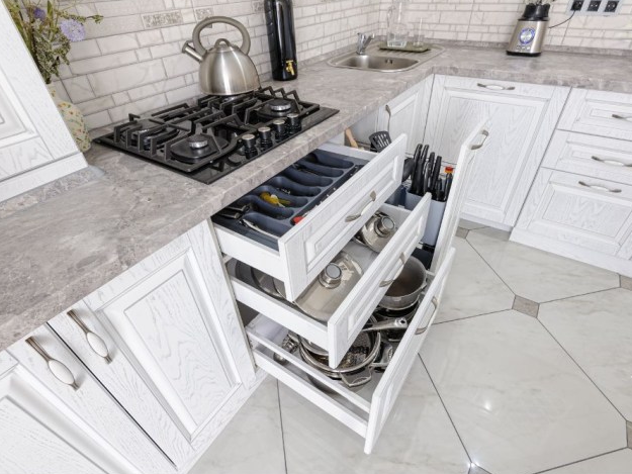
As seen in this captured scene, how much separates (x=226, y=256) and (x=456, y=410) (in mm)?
989

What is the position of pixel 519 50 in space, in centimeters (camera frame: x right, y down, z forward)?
(106, -97, 171)

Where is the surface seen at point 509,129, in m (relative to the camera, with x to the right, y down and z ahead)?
(0.96, -0.53, 1.63)

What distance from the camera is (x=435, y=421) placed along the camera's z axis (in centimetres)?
116

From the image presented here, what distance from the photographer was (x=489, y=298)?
1.59 m

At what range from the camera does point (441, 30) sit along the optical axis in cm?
206

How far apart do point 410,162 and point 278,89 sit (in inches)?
24.1

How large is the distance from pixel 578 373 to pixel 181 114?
5.76 ft

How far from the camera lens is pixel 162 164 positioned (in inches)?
33.1

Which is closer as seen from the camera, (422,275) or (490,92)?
(422,275)

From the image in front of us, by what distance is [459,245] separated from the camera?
1905 mm

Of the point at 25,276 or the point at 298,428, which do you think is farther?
the point at 298,428

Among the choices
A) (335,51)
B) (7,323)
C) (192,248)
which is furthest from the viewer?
(335,51)

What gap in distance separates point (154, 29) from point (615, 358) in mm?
2116

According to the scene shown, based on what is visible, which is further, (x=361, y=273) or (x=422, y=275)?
(x=422, y=275)

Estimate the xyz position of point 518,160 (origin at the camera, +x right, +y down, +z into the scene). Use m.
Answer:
(1.03, -0.39, 1.68)

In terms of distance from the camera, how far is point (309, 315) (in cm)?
89

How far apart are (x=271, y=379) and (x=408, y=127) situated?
1.36m

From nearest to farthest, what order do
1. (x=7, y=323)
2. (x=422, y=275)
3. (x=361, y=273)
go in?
(x=7, y=323) → (x=361, y=273) → (x=422, y=275)

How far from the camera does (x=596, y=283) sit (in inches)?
64.2

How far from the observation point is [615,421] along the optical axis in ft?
3.72

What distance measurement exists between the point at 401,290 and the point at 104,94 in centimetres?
125

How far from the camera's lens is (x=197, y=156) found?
2.74ft
